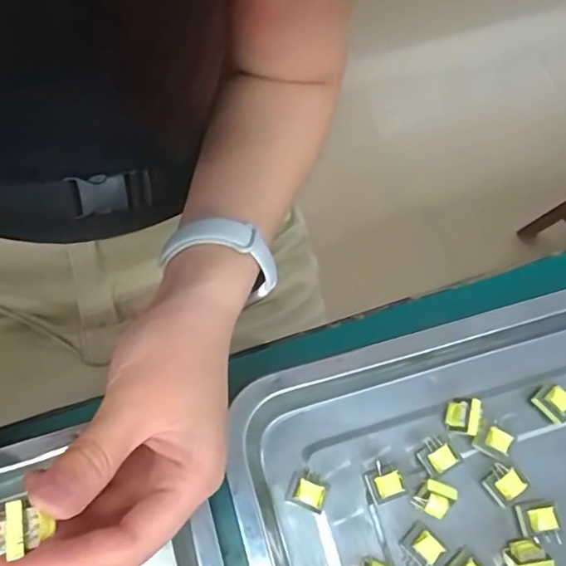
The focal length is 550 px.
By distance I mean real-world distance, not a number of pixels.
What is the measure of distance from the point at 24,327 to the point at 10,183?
13.5 cm

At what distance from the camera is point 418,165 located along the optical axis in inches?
80.73

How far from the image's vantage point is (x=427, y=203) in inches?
74.32

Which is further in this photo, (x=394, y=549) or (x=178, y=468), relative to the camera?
(x=394, y=549)

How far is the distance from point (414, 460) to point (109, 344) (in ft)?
0.906

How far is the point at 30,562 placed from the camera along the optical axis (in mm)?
191

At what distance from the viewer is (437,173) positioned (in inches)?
77.96

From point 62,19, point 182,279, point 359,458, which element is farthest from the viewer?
point 62,19

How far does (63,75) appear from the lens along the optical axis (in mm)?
355

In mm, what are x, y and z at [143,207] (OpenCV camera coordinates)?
(-103, -55, 406)

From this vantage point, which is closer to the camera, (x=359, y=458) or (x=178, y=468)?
(x=178, y=468)

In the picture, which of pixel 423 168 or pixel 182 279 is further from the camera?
pixel 423 168

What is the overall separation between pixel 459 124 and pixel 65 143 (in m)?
1.904

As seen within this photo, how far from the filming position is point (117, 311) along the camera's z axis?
17.14 inches

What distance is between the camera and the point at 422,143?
212.9cm

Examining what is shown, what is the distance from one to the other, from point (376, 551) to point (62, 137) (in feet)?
1.038

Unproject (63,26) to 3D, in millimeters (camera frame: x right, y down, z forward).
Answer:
(-138, -161, 347)

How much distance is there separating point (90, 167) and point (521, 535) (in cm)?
34.2

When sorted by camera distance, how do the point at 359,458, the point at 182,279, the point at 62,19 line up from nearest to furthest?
the point at 182,279 → the point at 359,458 → the point at 62,19

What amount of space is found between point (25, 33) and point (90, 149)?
0.078 metres

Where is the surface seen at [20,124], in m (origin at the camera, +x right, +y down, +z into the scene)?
(-0.170, -0.103, 0.357)

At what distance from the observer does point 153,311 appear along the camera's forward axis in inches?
10.02

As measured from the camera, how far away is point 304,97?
1.199ft
